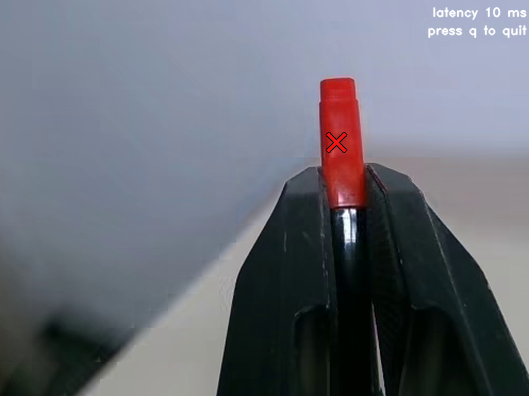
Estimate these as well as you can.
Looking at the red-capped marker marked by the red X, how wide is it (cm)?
1.0 centimeters

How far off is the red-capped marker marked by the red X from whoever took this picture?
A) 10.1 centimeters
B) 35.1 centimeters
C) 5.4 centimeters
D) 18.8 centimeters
A) 10.1 centimeters

